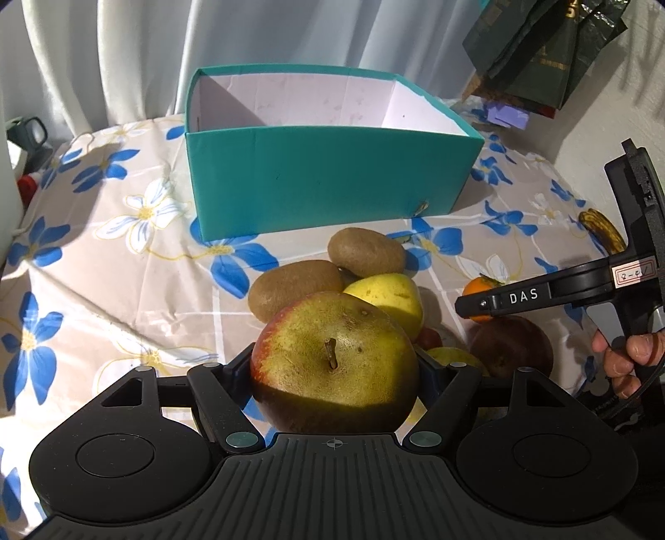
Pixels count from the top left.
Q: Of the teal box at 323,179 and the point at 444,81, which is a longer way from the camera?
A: The point at 444,81
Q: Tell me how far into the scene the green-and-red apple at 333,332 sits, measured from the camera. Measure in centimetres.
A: About 11.0 cm
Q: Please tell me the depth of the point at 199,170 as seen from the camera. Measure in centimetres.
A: About 21.0 cm
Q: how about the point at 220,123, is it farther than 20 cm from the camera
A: Yes
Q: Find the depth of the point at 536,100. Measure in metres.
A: About 0.391 m
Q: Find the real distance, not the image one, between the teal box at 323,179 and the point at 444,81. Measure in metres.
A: About 0.587 m
